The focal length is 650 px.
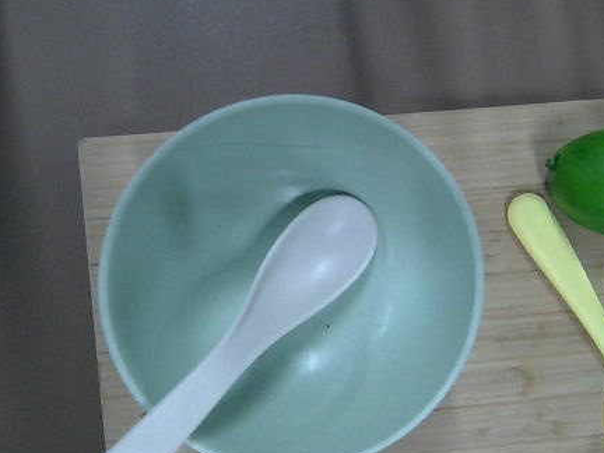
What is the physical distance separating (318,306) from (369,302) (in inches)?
1.06

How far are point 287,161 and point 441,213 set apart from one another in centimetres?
6.3

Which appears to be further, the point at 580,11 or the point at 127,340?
the point at 580,11

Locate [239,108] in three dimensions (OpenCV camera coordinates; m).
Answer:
(-0.020, -0.039, 0.215)

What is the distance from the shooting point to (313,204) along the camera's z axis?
268mm

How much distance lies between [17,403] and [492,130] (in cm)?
28.6

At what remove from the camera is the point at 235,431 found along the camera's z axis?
243 mm

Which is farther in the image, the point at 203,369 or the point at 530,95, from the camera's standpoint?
the point at 530,95

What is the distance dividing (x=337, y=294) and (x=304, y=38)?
15.4 centimetres

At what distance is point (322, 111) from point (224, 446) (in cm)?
12.5

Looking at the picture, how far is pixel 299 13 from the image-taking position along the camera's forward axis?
350mm

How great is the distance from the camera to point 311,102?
218 mm

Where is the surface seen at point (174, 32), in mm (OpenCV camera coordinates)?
(-67, -102, 347)

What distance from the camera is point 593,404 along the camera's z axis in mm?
336

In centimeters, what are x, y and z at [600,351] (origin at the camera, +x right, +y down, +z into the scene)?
(15.8, 6.6, 33.7)

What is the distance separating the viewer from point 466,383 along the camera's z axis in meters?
0.33

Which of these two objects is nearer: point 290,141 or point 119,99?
point 290,141

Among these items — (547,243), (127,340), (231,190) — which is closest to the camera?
(127,340)

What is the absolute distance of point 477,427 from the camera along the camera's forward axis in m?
0.33

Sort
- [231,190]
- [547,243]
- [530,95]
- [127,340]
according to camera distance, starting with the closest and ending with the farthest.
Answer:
[127,340] → [231,190] → [547,243] → [530,95]

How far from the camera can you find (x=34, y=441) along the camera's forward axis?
1.096ft

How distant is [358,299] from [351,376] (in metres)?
0.03

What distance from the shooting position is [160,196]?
0.23m
